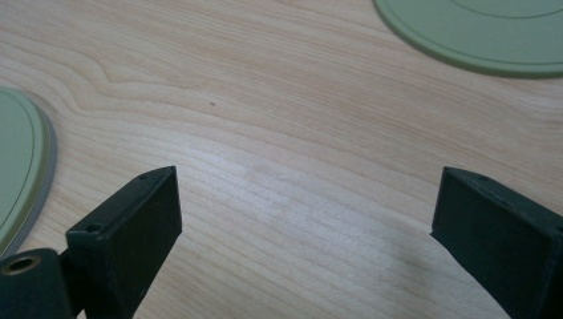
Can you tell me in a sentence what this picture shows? It shows a pale wood-grain surface with two rounded green objects partly in view, and two dark gripper jaws at the lower edges.
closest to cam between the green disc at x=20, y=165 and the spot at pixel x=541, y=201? The spot at pixel x=541, y=201
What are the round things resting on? They are resting on a pale wood-grain surface.
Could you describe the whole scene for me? The camera looks down at a light wood-grain surface that is mostly empty in the middle. A flat, round green object is cut off at the top right, and another green one with a grey edge is cut off at the left. The dark jaws of a gripper reach in from the lower left and lower right.
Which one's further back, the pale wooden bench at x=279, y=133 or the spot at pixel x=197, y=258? The pale wooden bench at x=279, y=133
